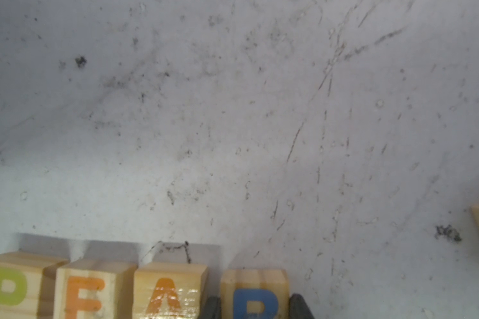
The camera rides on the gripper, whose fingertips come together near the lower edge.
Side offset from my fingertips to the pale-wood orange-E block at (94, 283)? 7.1 cm to the left
